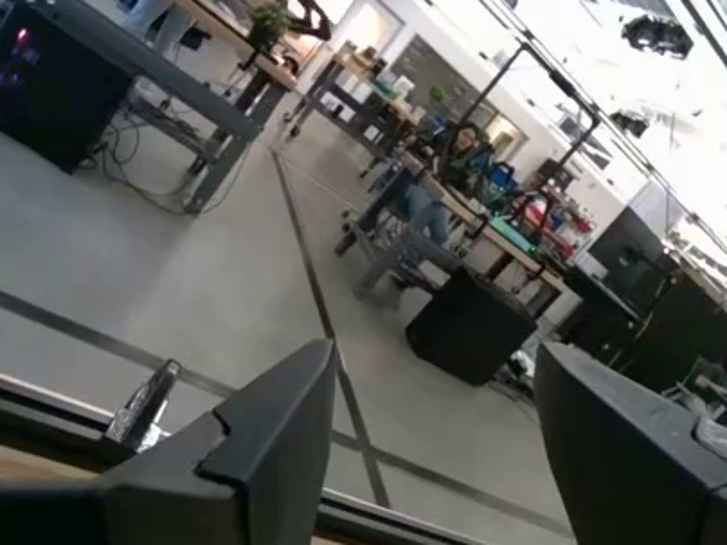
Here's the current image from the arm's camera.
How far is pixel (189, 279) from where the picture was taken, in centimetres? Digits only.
232.7

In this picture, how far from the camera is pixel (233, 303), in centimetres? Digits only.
240.6

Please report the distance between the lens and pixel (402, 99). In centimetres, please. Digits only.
404.7

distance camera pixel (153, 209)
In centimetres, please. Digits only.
261.9

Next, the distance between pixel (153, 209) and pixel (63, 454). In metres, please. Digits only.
2.449

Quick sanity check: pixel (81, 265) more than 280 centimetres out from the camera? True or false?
false

